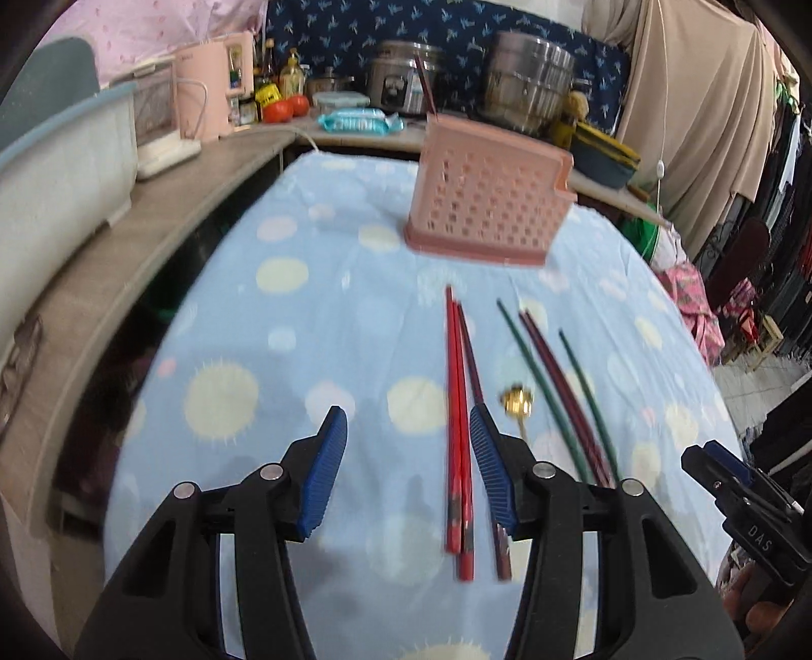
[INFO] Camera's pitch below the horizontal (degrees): 49
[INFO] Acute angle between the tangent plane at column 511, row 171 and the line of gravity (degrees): 1
